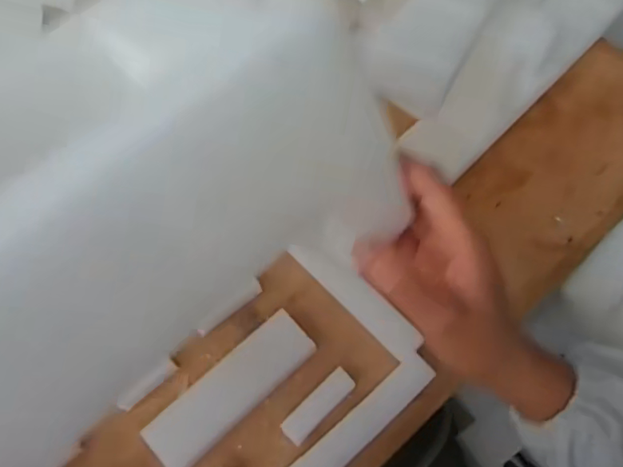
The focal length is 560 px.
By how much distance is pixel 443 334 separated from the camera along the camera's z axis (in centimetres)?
27.5

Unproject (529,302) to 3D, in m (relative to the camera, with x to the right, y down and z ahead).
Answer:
(0.242, 0.076, 0.591)

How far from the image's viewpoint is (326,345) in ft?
1.825

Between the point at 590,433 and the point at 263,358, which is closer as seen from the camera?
the point at 590,433

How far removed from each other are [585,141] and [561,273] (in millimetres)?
177

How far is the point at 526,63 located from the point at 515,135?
89 millimetres

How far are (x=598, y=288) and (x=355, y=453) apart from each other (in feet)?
1.065

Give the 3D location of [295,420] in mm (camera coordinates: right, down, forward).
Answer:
(-12, 175, 521)

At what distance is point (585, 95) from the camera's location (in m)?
0.697

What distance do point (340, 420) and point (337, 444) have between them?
2.1 centimetres

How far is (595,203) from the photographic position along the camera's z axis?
2.049 feet

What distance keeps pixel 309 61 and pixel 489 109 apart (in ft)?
0.706

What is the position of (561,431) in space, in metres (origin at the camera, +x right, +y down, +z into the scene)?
(0.140, 0.110, 0.297)

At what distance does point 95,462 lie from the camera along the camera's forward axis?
1.723 feet

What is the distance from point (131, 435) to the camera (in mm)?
536

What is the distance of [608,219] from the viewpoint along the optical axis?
0.616 metres

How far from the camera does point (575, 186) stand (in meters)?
0.632

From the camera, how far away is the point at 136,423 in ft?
1.771

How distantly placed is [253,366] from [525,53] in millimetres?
456
